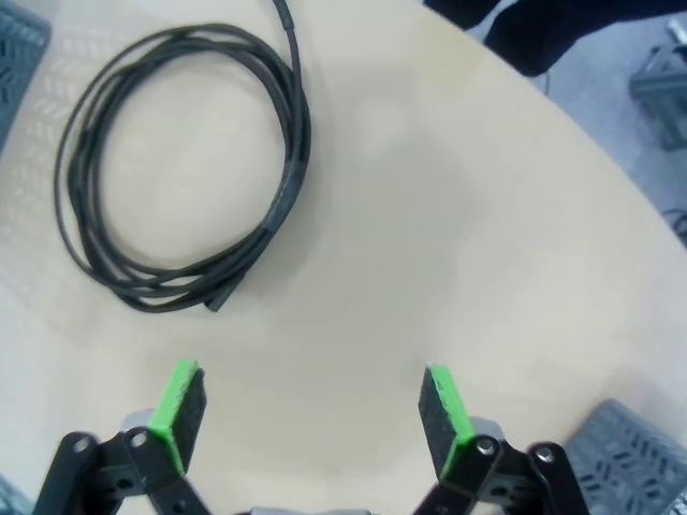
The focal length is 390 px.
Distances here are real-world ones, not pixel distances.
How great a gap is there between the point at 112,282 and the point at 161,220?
2.00 inches

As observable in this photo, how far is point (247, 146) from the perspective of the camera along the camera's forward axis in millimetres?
216

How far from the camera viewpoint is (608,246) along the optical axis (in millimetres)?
234

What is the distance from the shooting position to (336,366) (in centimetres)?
24.8

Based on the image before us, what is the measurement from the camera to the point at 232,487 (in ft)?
0.898

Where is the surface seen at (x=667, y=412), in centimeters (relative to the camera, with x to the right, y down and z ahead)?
(32.7, 14.7, 27.5)

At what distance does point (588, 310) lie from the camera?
24.5 centimetres

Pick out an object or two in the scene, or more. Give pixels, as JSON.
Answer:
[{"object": "loose cable", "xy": [184, 171]}]

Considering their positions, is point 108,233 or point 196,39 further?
point 108,233

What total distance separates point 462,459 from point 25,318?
0.322 metres

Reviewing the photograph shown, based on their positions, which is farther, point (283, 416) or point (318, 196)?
point (283, 416)

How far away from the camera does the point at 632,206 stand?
0.227 m

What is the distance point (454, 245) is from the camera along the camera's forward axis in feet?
0.760

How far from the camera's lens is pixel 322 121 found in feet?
0.701

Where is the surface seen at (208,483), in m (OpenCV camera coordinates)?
(-0.110, 0.177, 0.273)

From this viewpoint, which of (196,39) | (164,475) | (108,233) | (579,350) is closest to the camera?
(164,475)

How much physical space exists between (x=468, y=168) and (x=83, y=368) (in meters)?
0.308

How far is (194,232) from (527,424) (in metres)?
0.278
